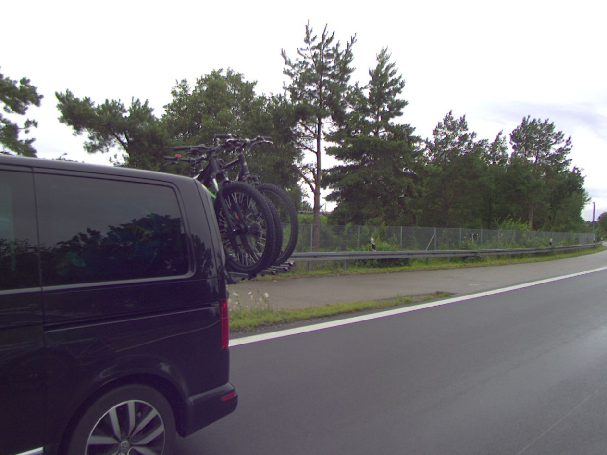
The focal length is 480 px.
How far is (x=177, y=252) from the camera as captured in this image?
108 inches

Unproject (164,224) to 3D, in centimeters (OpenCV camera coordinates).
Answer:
(-83, -2, 276)

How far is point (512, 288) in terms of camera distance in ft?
47.4

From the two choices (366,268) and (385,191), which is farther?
(385,191)

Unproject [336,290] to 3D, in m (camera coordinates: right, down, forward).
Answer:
(0.84, 1.63, 12.98)

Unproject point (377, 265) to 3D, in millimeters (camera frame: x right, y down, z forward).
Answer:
(3007, 1566, 20617)

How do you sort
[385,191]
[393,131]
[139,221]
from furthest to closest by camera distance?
[393,131] → [385,191] → [139,221]

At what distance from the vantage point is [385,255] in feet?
68.0

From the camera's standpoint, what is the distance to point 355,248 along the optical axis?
21.1m

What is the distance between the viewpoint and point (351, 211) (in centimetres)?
2724

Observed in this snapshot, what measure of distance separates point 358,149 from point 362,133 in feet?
13.0

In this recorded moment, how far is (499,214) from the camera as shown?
44964 mm

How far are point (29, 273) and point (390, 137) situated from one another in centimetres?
2930

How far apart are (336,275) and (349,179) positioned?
10.3 metres

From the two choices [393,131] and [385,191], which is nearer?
[385,191]

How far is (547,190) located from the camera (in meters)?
52.4

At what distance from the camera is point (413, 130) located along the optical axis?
29342 mm

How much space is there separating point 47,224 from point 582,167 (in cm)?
6998

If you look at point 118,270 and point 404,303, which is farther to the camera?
point 404,303

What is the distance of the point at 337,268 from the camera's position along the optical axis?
18.7 meters

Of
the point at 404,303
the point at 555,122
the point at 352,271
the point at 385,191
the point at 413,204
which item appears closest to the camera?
the point at 404,303

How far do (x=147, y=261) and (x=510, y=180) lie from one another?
46027mm

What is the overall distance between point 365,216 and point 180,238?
27.3 m
